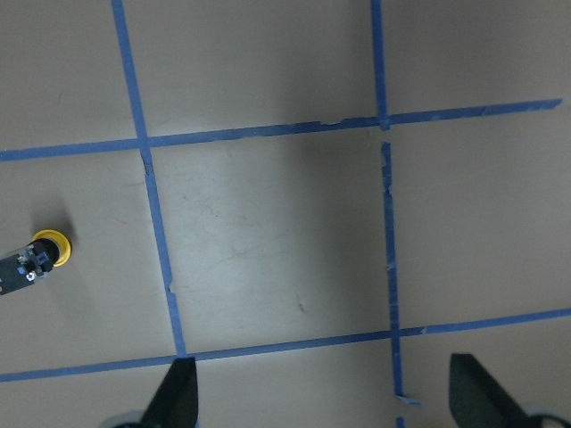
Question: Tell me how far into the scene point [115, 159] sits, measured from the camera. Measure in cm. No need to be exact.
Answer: 41

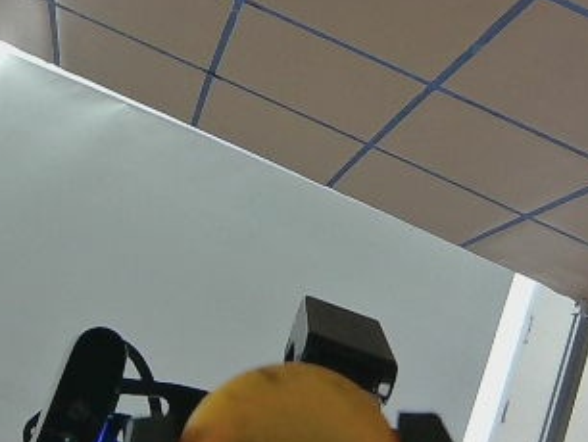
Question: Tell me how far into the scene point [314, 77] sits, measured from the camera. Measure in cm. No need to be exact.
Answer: 110

